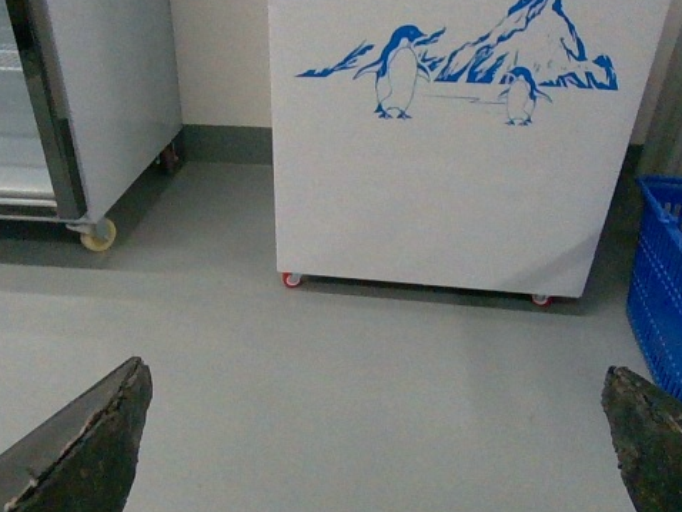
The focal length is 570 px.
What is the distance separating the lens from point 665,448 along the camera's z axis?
0.275ft

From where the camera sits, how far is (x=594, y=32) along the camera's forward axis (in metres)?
0.730

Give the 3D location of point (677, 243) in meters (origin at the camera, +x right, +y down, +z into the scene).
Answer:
(0.449, -0.017, 0.768)

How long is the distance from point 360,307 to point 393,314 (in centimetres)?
5.7

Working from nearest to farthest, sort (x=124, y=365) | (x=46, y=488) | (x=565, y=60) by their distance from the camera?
(x=46, y=488), (x=124, y=365), (x=565, y=60)

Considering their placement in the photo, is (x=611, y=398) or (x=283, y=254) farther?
(x=283, y=254)

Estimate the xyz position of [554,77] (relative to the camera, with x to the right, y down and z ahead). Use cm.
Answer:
(28.3, -23.7, 76.5)

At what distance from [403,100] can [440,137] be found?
76mm

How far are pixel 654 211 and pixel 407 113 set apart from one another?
1.294 ft

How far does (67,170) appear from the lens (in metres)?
0.878

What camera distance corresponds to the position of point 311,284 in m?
1.022

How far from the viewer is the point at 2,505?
0.063m

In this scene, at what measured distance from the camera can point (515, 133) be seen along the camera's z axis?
810 millimetres

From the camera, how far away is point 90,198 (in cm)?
91.2

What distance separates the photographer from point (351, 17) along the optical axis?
2.483 feet

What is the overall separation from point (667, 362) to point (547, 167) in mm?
321

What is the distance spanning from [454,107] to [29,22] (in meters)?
0.614

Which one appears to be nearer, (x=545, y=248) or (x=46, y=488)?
(x=46, y=488)

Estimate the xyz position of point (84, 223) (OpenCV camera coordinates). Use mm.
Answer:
(-425, -54, 930)

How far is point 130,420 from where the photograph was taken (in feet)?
0.293

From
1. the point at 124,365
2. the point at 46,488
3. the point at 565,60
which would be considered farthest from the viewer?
the point at 565,60

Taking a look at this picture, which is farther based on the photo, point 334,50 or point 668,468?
point 334,50
